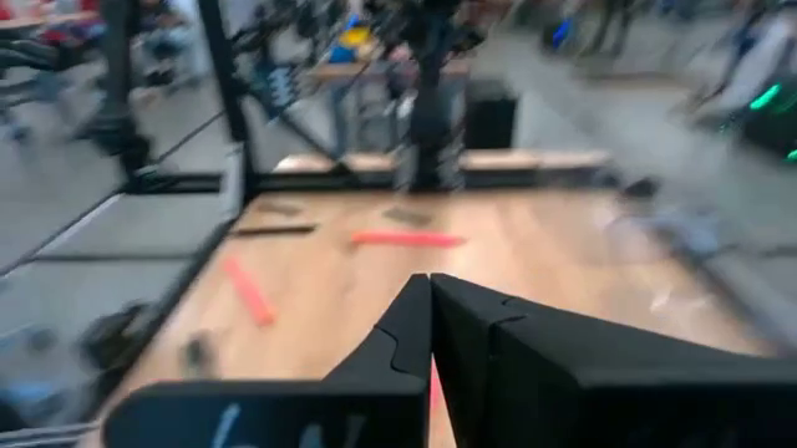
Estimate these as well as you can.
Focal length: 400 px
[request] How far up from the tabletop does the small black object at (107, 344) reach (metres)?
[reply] Approximately 0.057 meters
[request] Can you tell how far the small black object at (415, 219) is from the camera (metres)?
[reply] Approximately 0.711 meters
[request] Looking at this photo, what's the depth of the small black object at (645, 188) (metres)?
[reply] Approximately 0.743 meters
